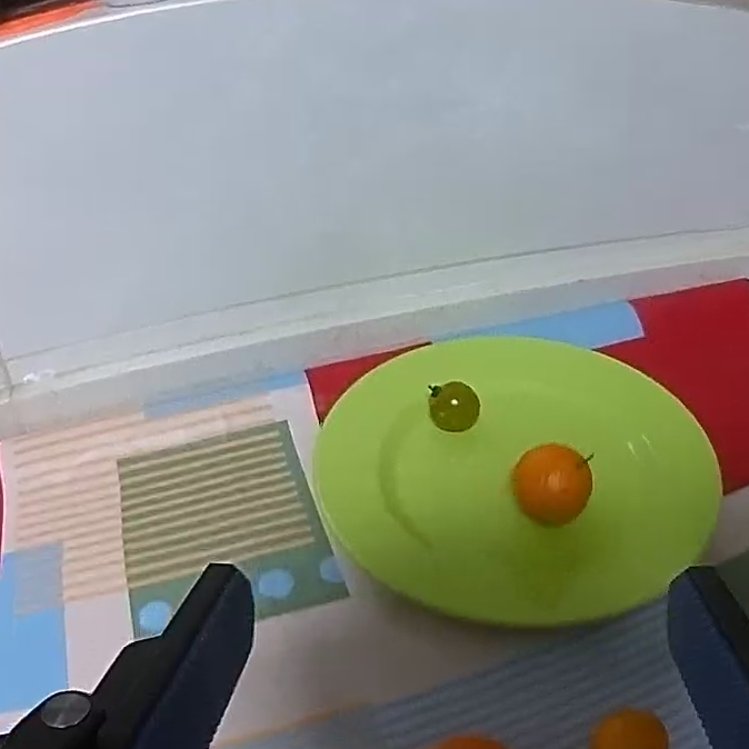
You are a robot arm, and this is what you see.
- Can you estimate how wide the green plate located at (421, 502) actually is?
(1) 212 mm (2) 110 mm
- 1
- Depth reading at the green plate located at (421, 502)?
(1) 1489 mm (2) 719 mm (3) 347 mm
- 3
